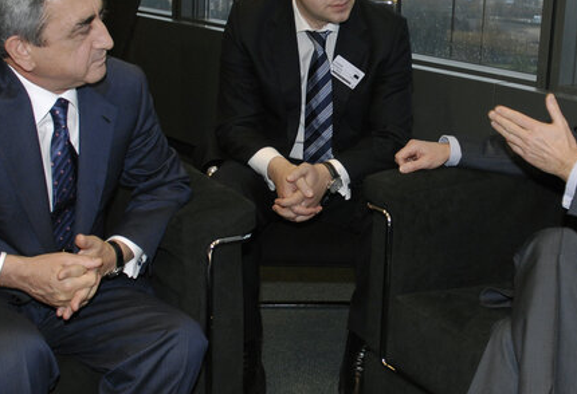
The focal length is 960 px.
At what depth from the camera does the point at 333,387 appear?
9.95 feet

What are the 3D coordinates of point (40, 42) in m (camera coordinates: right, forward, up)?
(-0.54, 2.12, 0.34)

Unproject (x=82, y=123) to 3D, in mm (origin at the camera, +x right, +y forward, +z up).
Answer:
(-479, 2276, 170)

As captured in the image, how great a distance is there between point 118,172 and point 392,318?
0.81 meters

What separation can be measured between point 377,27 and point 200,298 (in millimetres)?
1193

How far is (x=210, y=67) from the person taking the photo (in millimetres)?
5603

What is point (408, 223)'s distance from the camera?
2.55 meters

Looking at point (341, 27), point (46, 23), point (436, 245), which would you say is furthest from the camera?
point (341, 27)

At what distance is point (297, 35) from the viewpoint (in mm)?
3114

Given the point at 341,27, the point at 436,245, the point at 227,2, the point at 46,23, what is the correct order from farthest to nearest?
the point at 227,2 > the point at 341,27 > the point at 436,245 > the point at 46,23

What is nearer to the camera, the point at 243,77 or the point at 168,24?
the point at 243,77

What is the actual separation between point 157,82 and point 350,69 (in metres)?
3.31

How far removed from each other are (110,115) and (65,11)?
0.29m

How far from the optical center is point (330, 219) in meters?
3.05

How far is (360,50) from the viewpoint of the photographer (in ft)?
10.0

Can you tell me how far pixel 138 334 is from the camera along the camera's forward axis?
2.16 m

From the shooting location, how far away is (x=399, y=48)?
3090 millimetres

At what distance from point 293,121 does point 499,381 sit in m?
1.34

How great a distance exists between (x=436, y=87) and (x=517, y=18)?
43 cm

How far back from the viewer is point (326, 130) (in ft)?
10.1

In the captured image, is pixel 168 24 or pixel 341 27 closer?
pixel 341 27

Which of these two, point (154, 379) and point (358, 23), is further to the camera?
point (358, 23)

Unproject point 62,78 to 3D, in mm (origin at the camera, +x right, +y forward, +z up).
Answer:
(-505, 2185, 265)
